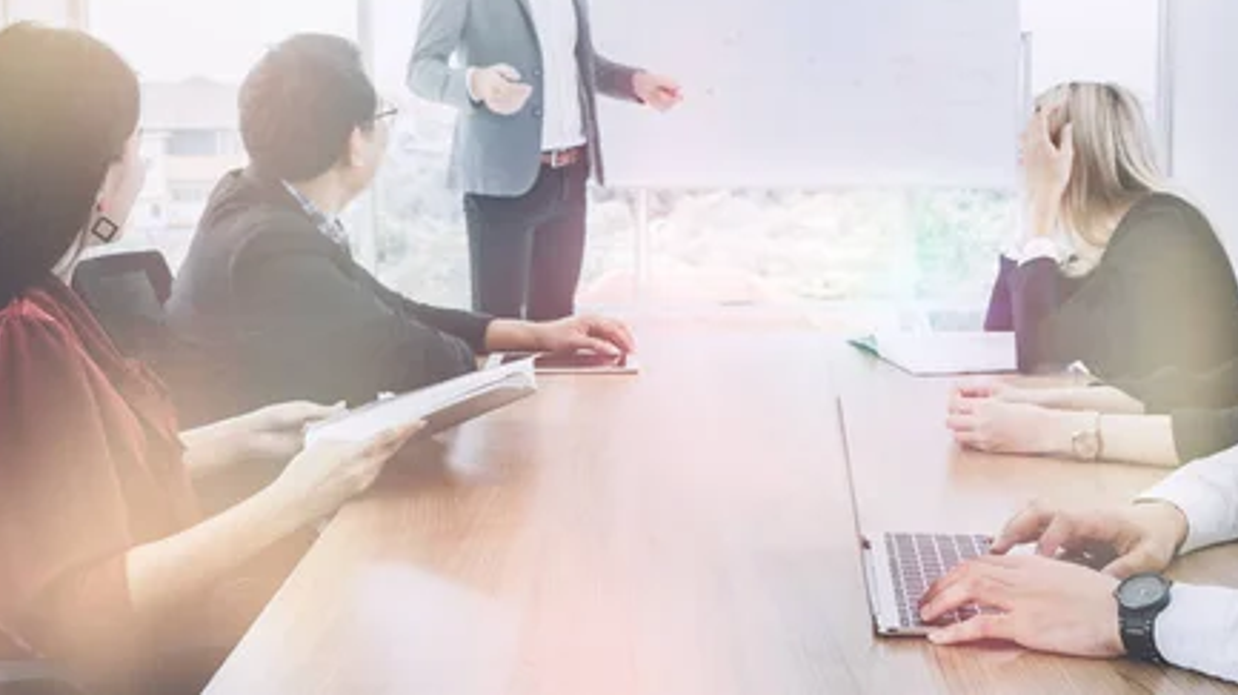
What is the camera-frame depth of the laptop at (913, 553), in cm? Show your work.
Edges: (840, 397), (879, 636)
Physical size across the line of sight: about 23.4 cm
Size in pixels = sqrt((879 - 840)^2 + (636 - 397)^2) = 242 px
Focal length: about 1460 px
Depth = focal length * physical size / size in pixels = 1460 * 23.4 / 242 = 141.2 cm
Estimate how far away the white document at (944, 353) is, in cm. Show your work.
Edges: (854, 346), (1017, 348)
Physical size across the line of sight: about 29.9 cm
Size in pixels = sqrt((1017 - 854)^2 + (348 - 346)^2) = 163 px
Depth = focal length * physical size / size in pixels = 1460 * 29.9 / 163 = 267.8 cm
